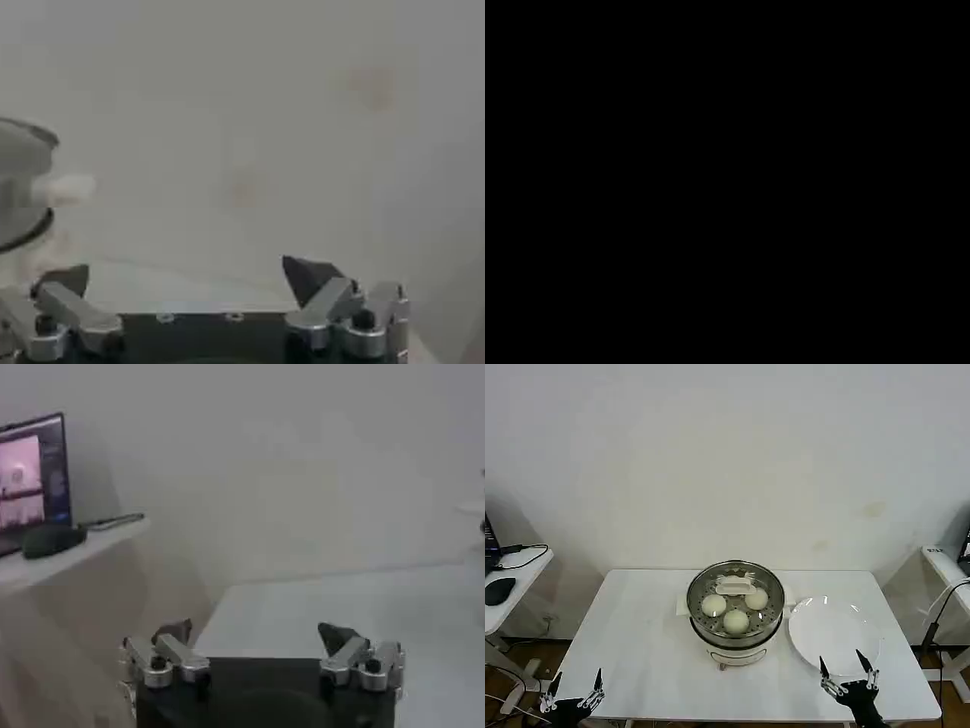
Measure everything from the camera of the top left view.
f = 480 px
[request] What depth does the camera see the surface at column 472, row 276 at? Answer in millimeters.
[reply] approximately 777 mm
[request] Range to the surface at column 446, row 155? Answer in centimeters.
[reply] approximately 73 cm
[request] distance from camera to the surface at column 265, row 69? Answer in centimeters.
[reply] approximately 68 cm
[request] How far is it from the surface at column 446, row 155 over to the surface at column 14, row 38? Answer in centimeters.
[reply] approximately 65 cm
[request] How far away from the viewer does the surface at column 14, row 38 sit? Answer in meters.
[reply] approximately 0.66 m
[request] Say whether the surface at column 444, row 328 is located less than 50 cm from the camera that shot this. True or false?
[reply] false
